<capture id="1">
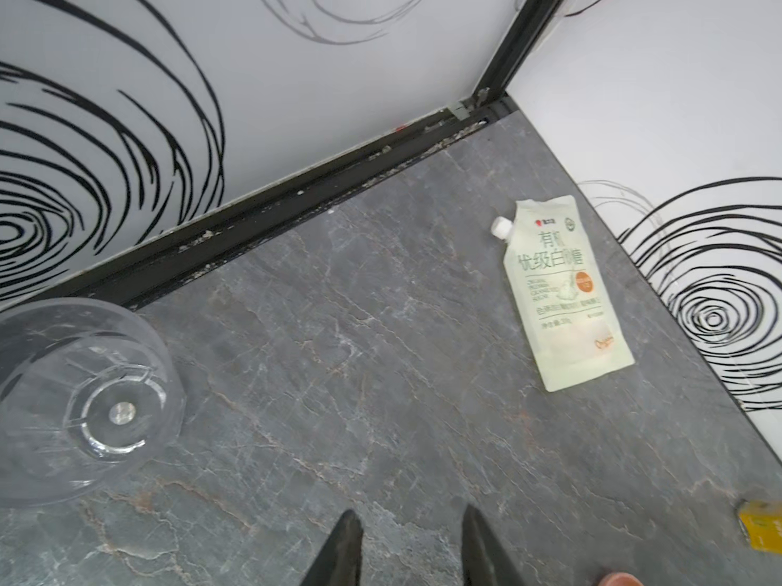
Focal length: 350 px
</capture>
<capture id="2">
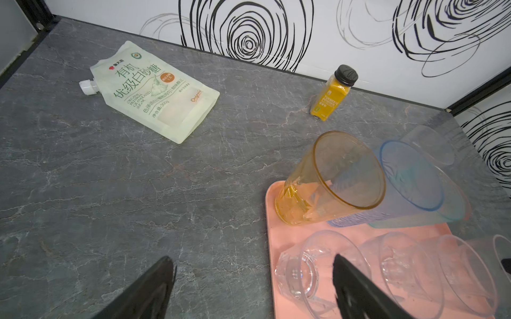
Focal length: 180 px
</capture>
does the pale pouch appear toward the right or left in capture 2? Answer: left
